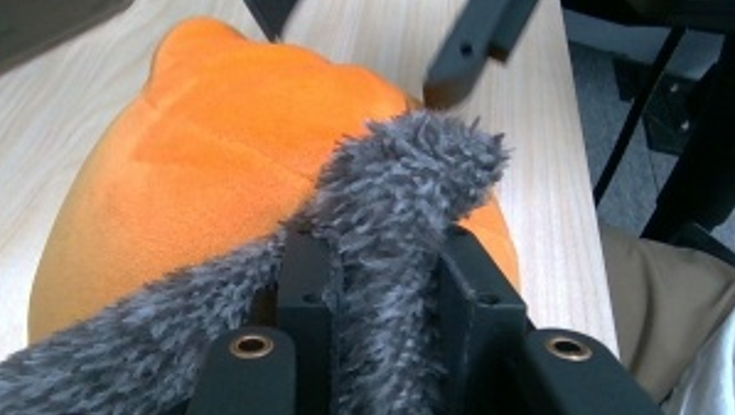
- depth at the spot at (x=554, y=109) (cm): 31.4
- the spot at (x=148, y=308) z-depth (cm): 8.2
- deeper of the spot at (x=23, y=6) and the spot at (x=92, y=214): spot at (x=23, y=6)
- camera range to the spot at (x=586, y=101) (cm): 138.1
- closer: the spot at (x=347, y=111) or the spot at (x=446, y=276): spot at (x=446, y=276)
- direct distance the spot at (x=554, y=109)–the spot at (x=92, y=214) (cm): 27.2
